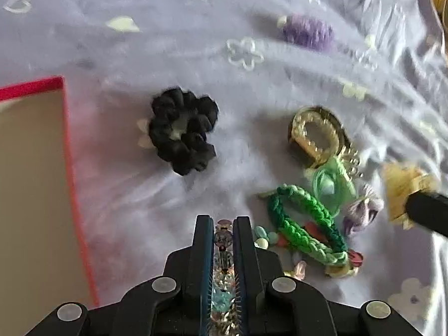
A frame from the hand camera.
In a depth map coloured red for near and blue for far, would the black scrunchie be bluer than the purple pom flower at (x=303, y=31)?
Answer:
no
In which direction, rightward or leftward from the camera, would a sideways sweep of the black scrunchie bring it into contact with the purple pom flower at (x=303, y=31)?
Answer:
rightward
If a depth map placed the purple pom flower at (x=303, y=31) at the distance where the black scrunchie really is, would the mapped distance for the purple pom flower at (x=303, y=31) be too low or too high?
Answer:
too low
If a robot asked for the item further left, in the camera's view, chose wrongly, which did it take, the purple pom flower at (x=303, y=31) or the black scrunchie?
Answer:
the purple pom flower
